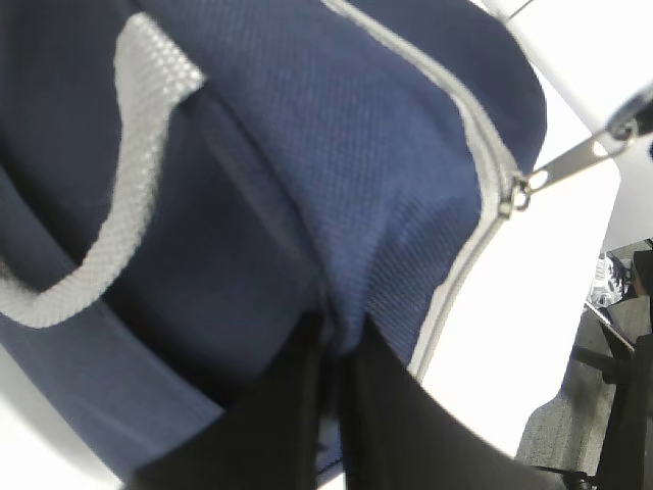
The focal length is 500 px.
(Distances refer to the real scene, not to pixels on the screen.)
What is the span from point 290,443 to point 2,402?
8.92 inches

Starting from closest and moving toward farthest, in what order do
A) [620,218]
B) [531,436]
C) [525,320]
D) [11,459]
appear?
[11,459], [525,320], [620,218], [531,436]

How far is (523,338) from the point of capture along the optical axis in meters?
0.457

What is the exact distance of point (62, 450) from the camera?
24.0 cm

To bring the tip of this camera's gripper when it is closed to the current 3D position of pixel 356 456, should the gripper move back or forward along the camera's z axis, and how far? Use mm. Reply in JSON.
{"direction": "back", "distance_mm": 36}

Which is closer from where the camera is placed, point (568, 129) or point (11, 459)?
point (11, 459)

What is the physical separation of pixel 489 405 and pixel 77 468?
30.3 cm

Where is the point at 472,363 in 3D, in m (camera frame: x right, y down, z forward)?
(0.120, 0.111, 0.412)

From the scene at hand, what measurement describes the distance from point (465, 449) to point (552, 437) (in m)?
1.518

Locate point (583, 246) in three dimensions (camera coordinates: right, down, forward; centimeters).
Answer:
(28.0, 2.0, 55.2)

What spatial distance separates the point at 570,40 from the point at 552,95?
0.066 metres

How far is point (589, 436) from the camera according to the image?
4.698 ft

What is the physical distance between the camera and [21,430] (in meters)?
0.234

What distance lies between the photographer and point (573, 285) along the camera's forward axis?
0.520 metres

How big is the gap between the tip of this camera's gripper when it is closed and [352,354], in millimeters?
26

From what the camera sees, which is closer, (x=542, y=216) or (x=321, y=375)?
(x=321, y=375)

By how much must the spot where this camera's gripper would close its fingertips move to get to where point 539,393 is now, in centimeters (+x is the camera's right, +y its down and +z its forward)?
(18.4, 11.3, 32.3)

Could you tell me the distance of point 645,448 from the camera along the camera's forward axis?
508 mm

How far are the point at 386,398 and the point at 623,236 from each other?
773 millimetres

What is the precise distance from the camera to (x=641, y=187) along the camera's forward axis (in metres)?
0.673

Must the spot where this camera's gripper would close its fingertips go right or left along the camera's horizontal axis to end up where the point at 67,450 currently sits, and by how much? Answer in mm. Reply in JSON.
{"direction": "left", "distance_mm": 125}

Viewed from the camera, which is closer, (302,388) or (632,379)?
(302,388)

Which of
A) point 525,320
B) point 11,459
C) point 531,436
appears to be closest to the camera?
point 11,459

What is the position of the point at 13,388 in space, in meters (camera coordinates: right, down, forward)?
(-0.146, 0.075, 0.237)

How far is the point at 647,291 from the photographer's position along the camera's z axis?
41.57 inches

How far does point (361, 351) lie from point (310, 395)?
18 mm

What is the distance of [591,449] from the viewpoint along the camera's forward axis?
1419 mm
